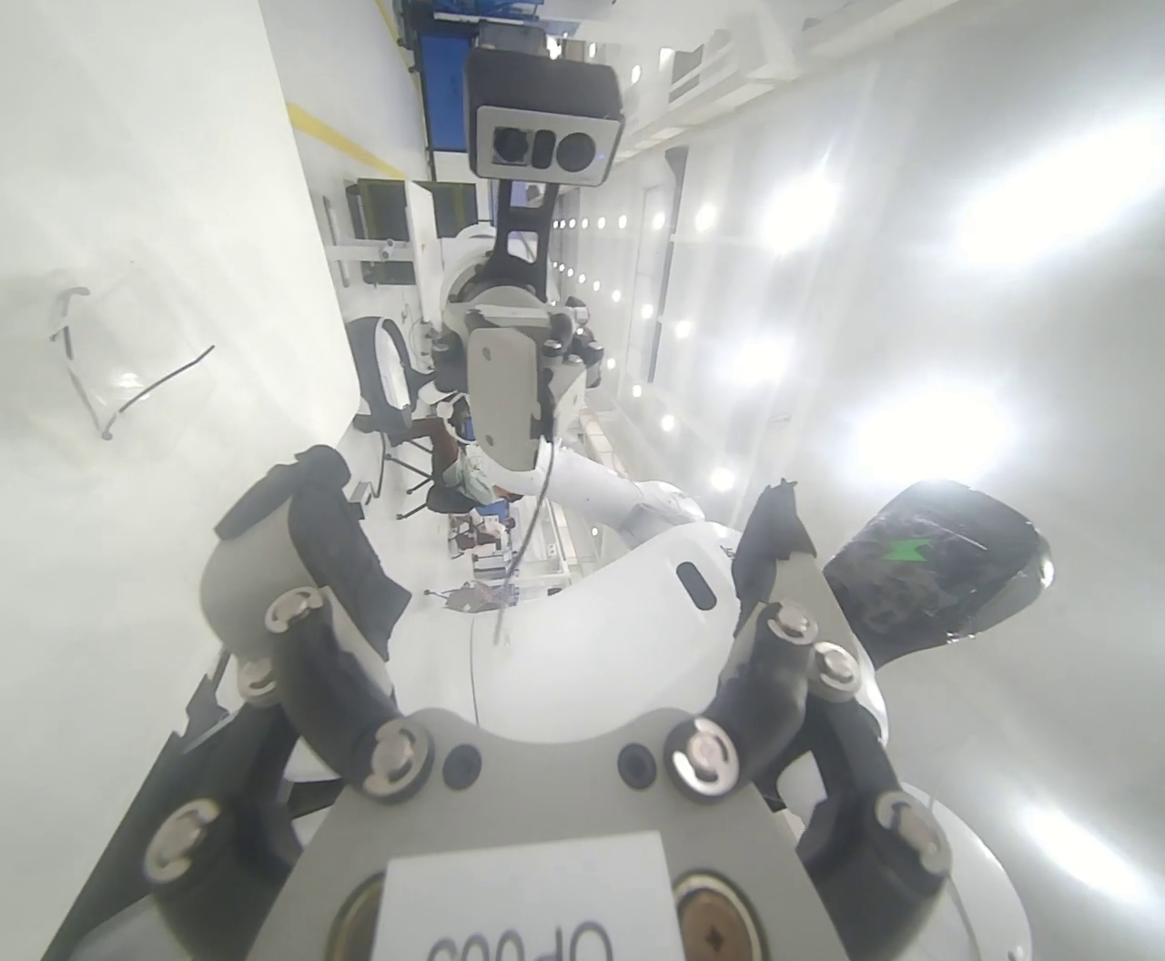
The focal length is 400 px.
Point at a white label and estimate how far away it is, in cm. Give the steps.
Position in the image: (592, 899)
Endpoints: (383, 896), (672, 896)
Size in the image = 672 − 383 = 289 px
Real size ≈ 3.3 cm
Distance from the camera = focal length × real size / size in the image = 400 × 3.3 / 289 = 4.6 cm
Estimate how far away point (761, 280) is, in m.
4.680
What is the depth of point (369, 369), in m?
2.229
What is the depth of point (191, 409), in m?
0.367
